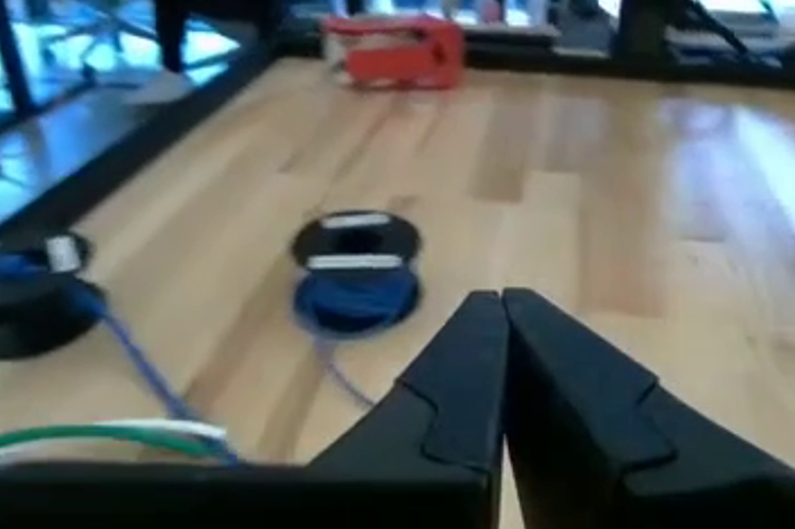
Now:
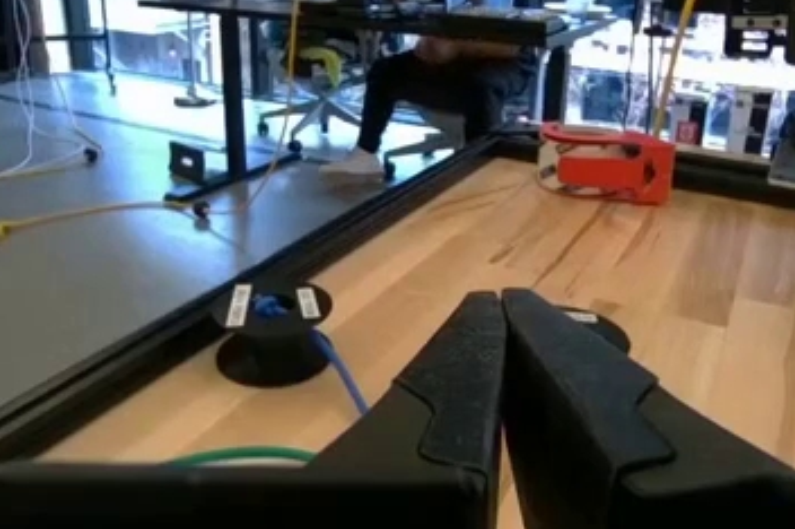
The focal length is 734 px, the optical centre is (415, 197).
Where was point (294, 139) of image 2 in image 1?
[85, 63]
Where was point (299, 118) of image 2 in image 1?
[87, 40]
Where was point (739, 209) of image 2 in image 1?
[529, 82]
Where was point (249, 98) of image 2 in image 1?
[24, 23]
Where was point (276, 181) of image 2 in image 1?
[73, 113]
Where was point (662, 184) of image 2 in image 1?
[454, 66]
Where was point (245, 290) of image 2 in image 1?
out of view
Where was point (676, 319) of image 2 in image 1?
[473, 204]
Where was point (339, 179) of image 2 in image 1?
[144, 103]
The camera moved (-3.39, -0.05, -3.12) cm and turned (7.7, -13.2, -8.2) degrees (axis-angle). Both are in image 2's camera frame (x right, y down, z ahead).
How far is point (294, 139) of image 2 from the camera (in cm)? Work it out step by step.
Match in image 1: (85, 63)
Lens distortion: small
Without the rotation = (85, 63) rotated by (-7.7, 13.2, 8.2) degrees = (289, 139)
Shift in x = 289 − 294 = -5 px, too small to triangulate
Estimated depth ≈ 377.4 cm
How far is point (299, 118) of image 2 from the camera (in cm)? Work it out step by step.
Match in image 1: (87, 40)
Lens distortion: small
Without the rotation = (87, 40) rotated by (-7.7, 13.2, 8.2) degrees = (295, 118)
Shift in x = 295 − 299 = -4 px, too small to triangulate
Estimated depth ≈ 391.3 cm
